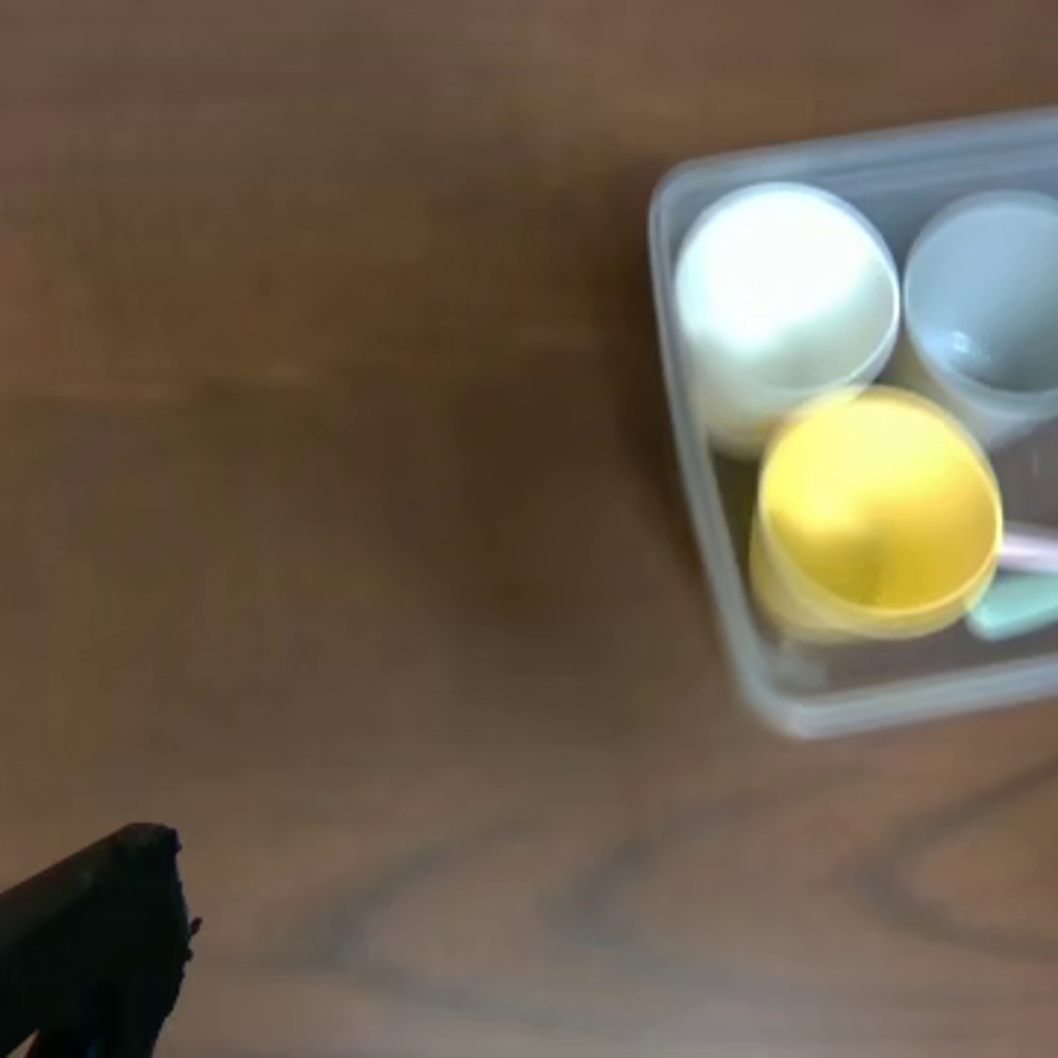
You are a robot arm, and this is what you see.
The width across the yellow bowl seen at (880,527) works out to 7.5 centimeters.
